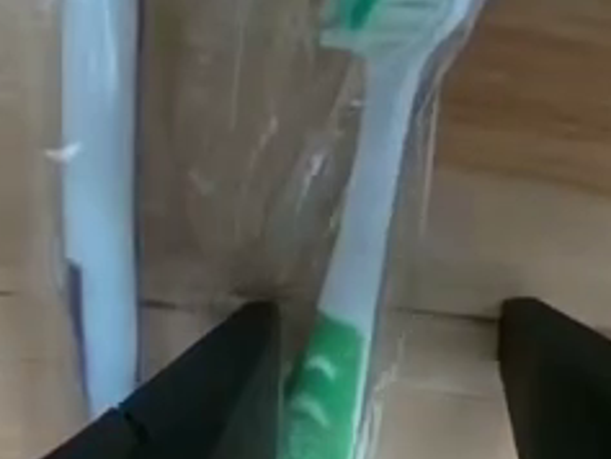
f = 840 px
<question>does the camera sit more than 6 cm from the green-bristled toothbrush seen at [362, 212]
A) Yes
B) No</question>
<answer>A)</answer>
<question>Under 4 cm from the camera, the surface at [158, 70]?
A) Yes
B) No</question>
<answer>B)</answer>
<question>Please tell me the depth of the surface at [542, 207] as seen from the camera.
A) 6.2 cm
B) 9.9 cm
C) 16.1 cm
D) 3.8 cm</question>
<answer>B)</answer>
